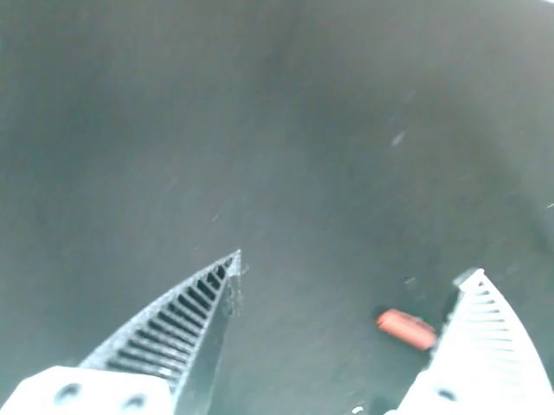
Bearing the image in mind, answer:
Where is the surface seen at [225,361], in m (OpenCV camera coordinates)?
(-0.032, 0.122, 0.302)

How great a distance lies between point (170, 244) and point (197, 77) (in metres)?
0.144

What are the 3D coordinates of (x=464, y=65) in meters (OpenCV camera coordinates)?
(0.171, -0.120, 0.345)

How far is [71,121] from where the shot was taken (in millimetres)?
331

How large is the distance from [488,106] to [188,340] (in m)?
0.341

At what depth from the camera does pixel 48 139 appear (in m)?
0.328

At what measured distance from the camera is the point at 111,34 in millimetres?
344

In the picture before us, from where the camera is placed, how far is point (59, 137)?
1.080ft

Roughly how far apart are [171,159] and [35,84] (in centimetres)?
13.5

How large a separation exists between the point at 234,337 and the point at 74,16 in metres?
0.307

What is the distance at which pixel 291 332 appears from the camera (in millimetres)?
306

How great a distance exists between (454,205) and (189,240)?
219 millimetres

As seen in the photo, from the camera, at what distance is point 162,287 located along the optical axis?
0.309 m

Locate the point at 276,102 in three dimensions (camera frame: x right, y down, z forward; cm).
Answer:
(0.7, -8.6, 33.7)

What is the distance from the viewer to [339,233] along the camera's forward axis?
1.049 feet

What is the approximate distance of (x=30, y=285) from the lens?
12.14 inches

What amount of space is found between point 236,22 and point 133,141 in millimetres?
137

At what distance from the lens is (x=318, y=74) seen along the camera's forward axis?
0.341 m
